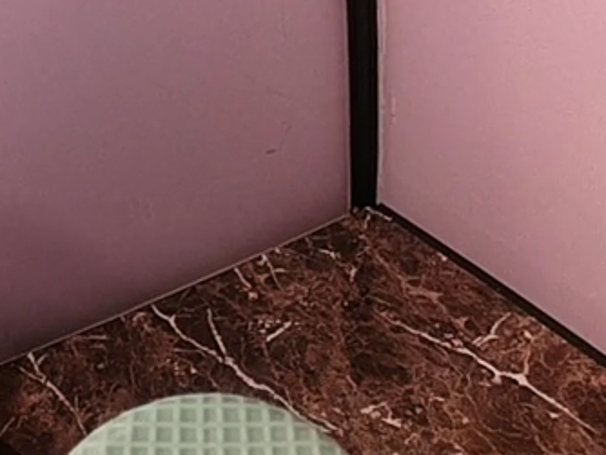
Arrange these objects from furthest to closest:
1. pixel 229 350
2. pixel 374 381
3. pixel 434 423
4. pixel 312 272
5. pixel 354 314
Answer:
pixel 312 272
pixel 354 314
pixel 229 350
pixel 374 381
pixel 434 423

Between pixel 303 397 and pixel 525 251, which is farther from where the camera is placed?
pixel 525 251

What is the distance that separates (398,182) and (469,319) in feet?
0.84

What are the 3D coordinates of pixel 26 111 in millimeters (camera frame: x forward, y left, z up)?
(598, 288, 121)

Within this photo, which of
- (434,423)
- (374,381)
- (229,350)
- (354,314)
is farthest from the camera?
(354,314)

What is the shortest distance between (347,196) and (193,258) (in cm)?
26.8

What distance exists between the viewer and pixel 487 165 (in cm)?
73.1

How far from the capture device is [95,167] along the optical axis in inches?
26.73

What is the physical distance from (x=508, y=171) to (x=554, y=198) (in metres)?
0.07

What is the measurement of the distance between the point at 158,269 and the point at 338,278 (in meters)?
0.24

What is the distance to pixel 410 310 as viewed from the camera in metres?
0.72

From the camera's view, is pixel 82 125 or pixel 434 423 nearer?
pixel 434 423

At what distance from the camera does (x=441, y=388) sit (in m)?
0.63

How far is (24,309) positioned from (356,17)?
0.57 m

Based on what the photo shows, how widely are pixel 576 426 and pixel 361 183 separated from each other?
491mm

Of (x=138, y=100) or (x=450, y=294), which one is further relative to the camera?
(x=450, y=294)

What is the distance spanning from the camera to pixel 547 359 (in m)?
0.65

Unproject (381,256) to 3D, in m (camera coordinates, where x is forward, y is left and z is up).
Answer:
(0.808, -0.103, -0.038)

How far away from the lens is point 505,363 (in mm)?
650

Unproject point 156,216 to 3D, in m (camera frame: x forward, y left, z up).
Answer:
(0.764, 0.183, 0.013)

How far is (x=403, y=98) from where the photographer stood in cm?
81.2

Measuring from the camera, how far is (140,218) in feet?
2.46

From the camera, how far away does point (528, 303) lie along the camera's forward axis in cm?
72.8
